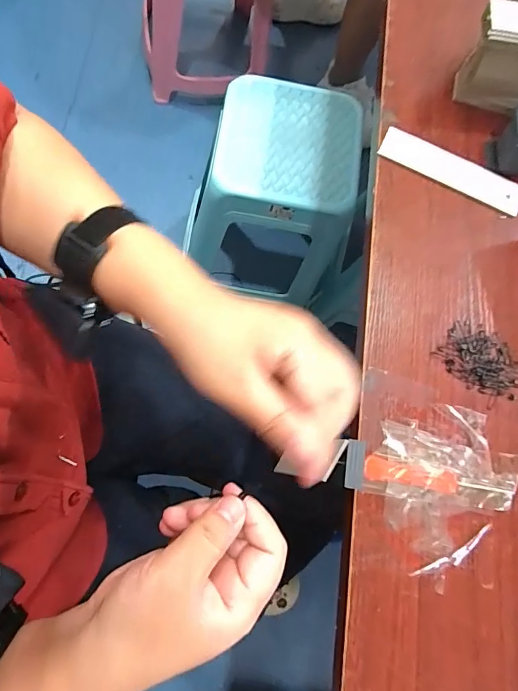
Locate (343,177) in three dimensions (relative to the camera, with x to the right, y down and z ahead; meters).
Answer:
(0.130, -0.276, 0.705)

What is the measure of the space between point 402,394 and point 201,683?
96.9 cm

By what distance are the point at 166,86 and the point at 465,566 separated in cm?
137.4

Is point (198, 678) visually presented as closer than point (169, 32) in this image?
Yes

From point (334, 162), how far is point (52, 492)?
2.133ft

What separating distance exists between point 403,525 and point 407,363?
0.11 metres

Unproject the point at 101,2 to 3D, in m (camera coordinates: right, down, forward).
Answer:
(-0.542, -1.160, 1.327)

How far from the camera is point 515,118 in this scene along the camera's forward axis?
369mm

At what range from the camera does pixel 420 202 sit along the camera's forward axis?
0.37 metres

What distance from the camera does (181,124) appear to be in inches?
49.49

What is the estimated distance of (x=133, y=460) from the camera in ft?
1.53

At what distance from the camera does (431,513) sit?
0.30 metres

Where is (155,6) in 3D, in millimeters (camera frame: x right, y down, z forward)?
(-289, -915, 1084)

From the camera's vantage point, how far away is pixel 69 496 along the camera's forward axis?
0.34 metres

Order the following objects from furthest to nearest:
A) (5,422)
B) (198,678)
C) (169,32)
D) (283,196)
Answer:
(169,32) → (198,678) → (283,196) → (5,422)

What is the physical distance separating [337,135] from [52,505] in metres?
0.70

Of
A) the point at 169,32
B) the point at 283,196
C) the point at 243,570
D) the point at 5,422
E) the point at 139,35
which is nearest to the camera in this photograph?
the point at 243,570

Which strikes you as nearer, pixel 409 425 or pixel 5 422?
pixel 5 422

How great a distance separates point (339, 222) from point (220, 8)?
117.3 centimetres

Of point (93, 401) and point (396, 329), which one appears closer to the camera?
point (396, 329)

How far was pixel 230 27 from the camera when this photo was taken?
1415 millimetres

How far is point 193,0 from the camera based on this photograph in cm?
136.2

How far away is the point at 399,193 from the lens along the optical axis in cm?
36.8
